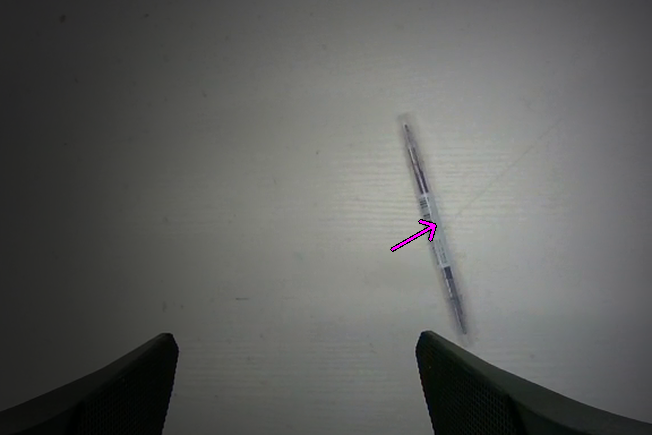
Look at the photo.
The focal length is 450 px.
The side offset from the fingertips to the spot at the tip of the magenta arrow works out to 9 centimetres to the right.
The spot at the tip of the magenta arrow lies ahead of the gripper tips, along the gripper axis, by 13 centimetres.
